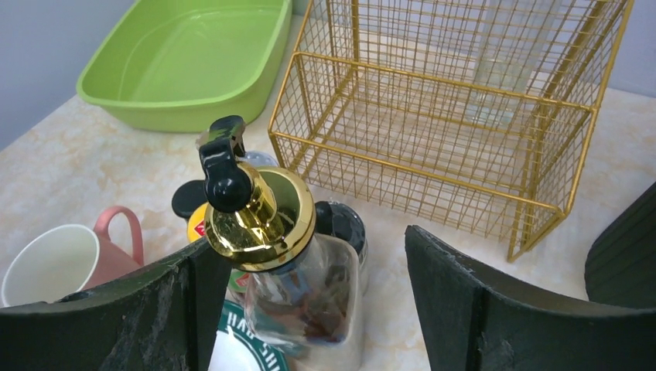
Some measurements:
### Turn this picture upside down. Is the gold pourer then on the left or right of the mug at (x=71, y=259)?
left

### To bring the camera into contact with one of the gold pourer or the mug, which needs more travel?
the mug

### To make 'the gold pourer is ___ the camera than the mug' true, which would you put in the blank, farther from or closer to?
closer to

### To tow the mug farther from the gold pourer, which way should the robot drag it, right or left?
left

